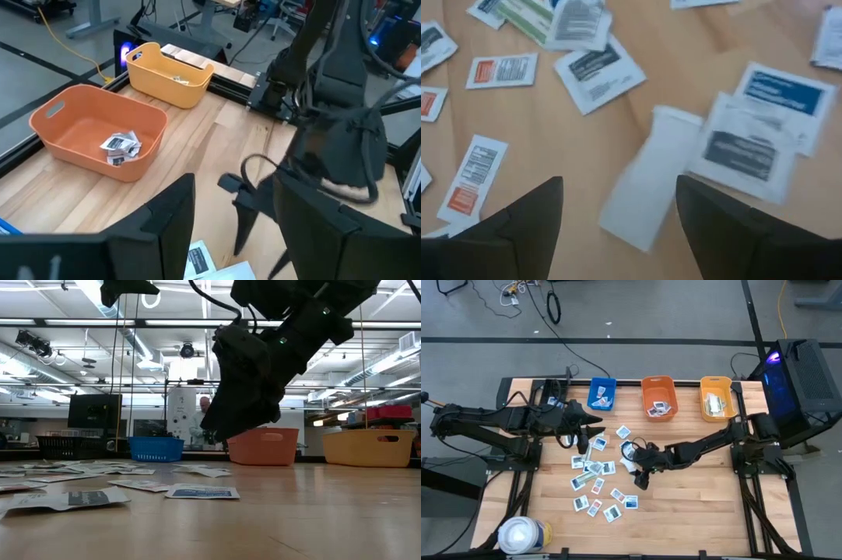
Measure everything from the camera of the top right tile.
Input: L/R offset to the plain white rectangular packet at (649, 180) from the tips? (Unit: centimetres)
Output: 2.1cm to the right
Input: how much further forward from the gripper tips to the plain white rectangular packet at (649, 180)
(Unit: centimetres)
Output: about 4.0cm
